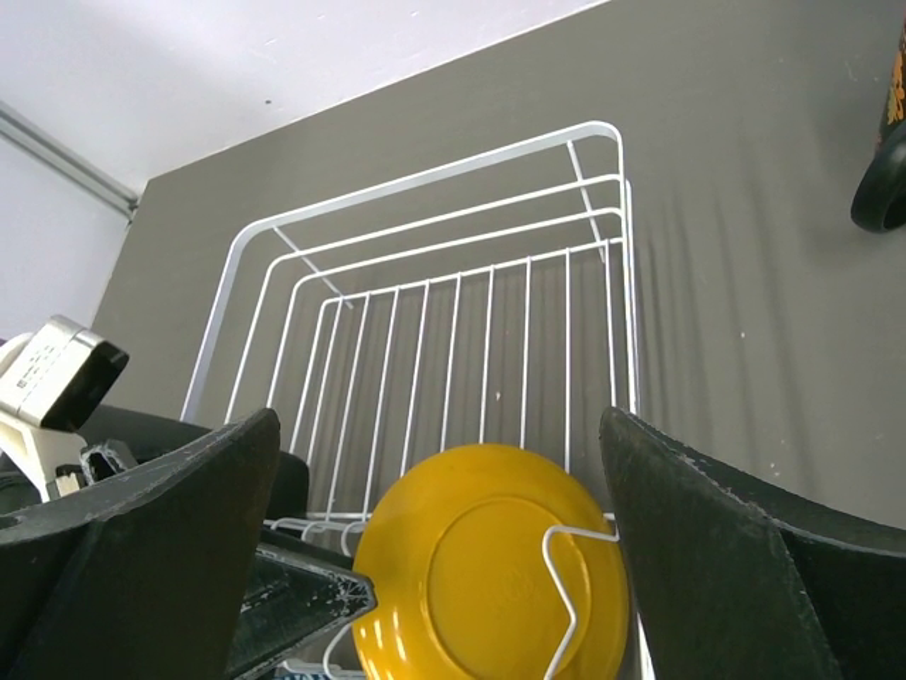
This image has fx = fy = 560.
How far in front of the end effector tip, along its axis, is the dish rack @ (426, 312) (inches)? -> Still 9.7 inches.
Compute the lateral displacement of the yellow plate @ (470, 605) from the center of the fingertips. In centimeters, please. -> Maybe 1.2 centimeters right.
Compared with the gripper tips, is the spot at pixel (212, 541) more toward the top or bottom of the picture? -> The spot at pixel (212, 541) is closer to the bottom edge than the gripper tips.
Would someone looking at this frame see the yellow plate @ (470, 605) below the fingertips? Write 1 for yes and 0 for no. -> 1.
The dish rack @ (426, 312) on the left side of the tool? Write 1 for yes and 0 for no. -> 1
